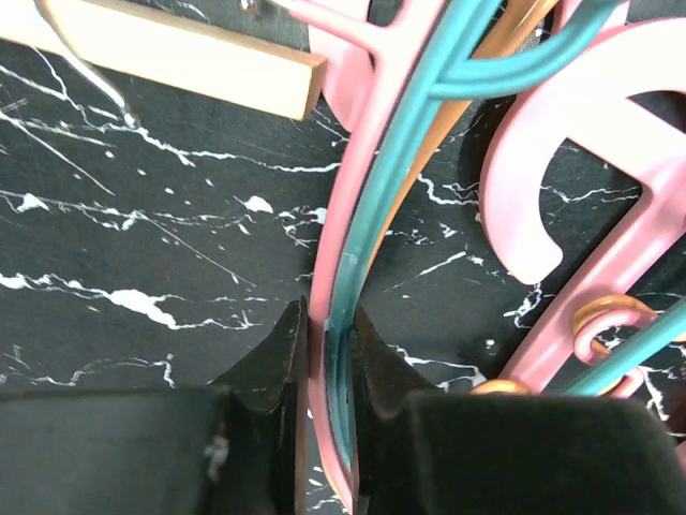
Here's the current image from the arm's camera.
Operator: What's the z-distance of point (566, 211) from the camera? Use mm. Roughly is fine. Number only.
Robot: 133
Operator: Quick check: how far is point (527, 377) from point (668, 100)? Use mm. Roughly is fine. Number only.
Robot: 100
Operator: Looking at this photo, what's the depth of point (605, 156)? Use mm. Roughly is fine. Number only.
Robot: 116
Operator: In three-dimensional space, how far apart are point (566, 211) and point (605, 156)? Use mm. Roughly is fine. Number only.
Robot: 22
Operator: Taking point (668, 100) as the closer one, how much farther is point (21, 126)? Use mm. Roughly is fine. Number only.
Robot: 20
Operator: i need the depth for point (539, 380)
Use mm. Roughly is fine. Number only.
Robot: 158
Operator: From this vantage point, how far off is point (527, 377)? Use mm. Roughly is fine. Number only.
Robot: 158
